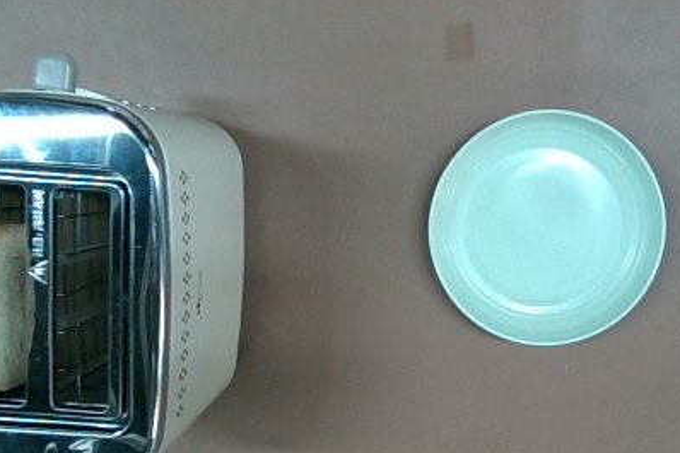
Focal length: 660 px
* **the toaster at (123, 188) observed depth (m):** 0.393
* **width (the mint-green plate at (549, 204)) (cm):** 19.9
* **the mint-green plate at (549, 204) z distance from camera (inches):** 22.3
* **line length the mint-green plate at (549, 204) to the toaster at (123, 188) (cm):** 33.3
